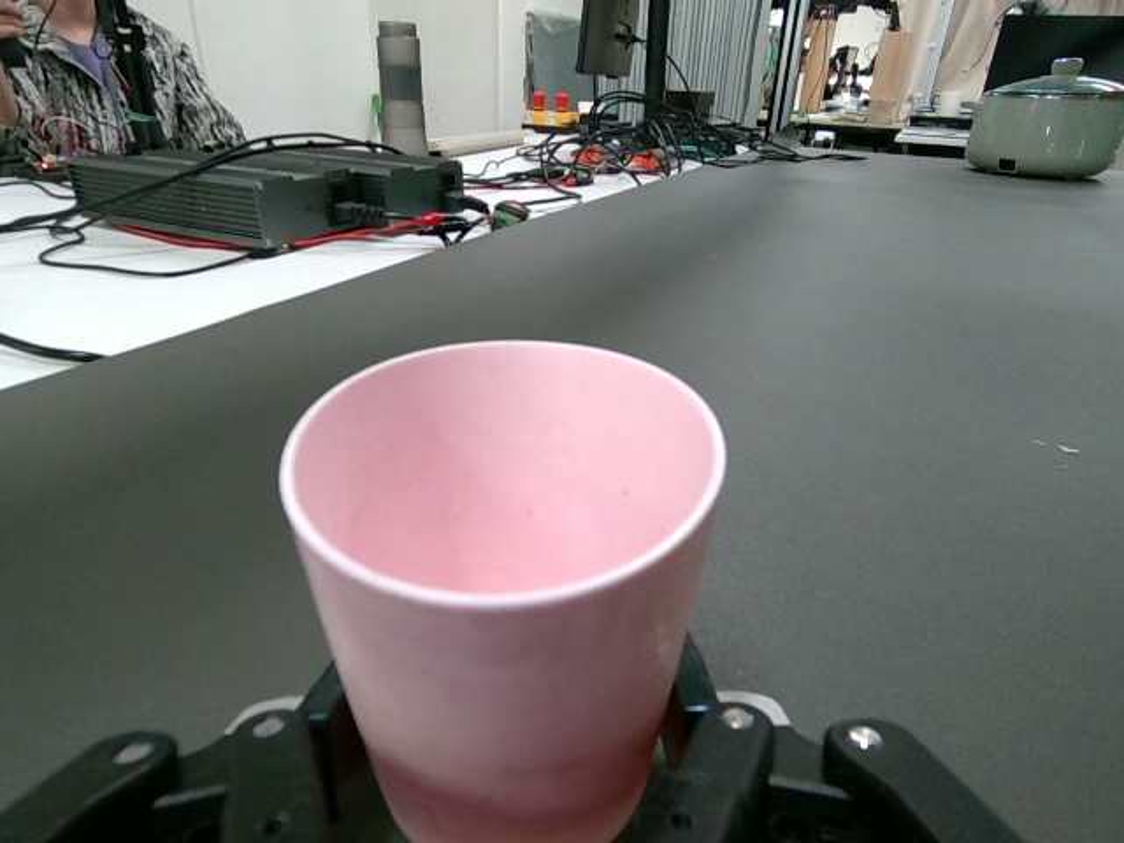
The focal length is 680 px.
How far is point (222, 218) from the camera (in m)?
0.567
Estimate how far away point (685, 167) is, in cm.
124.0
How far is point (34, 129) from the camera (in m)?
1.289
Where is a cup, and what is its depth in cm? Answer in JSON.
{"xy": [497, 501], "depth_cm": 15.1}
